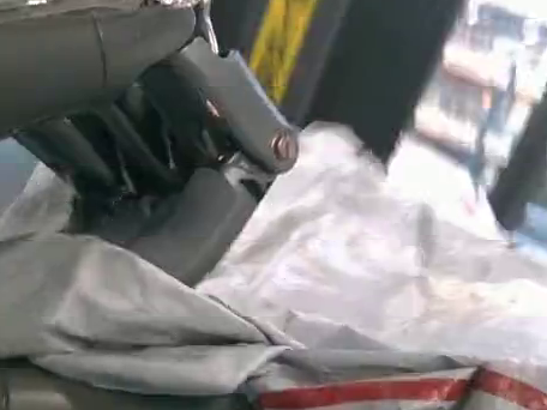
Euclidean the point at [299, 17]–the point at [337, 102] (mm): 48
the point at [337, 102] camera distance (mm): 278
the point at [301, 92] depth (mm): 280
